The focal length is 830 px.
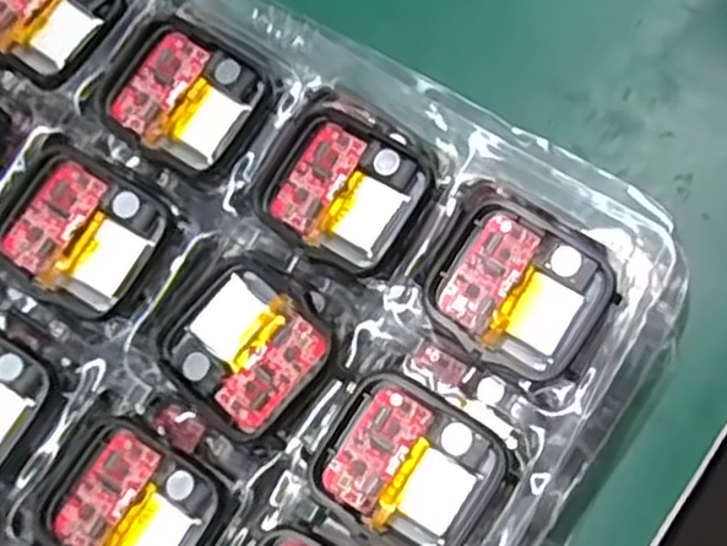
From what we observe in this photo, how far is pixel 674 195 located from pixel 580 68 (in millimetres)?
57

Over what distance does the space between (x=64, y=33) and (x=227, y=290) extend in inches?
3.68

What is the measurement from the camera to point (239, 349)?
0.22m

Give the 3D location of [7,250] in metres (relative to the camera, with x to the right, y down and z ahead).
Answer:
(-0.092, -0.006, 0.244)

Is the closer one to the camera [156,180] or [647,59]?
[156,180]

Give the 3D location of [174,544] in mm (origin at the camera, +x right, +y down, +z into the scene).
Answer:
(-46, 69, 222)

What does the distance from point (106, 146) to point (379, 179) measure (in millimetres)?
77

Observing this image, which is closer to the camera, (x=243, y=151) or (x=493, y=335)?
(x=493, y=335)

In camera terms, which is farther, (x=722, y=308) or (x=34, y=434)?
(x=722, y=308)

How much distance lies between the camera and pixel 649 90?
0.28 m

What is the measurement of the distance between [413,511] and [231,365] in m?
0.06

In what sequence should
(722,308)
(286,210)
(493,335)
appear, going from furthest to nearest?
(722,308)
(286,210)
(493,335)

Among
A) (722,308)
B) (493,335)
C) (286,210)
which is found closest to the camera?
(493,335)

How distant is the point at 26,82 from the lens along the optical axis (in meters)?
0.26

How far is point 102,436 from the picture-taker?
23.4 cm

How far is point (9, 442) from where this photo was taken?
23.8 centimetres

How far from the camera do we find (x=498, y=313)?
0.21 m

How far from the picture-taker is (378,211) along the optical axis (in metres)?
0.23

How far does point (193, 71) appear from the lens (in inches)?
9.76

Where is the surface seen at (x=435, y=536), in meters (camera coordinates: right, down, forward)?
(0.019, 0.066, 0.205)

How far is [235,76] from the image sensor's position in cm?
24.1

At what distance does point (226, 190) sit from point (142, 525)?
3.53 inches

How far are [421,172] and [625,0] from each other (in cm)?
12.5
